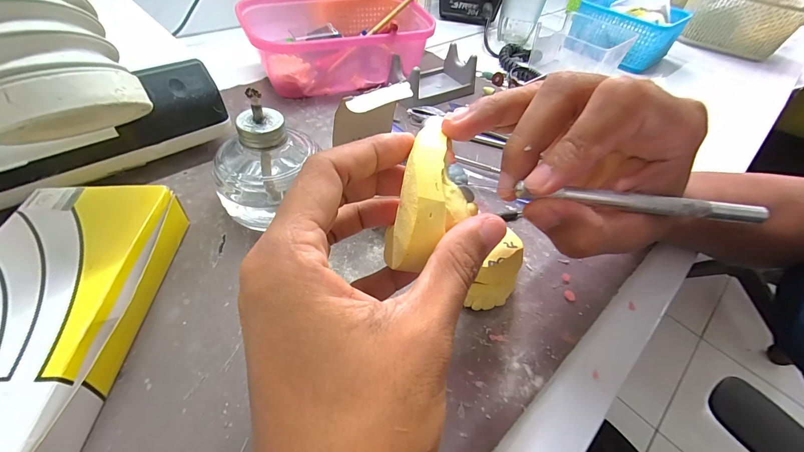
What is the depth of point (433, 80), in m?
0.359
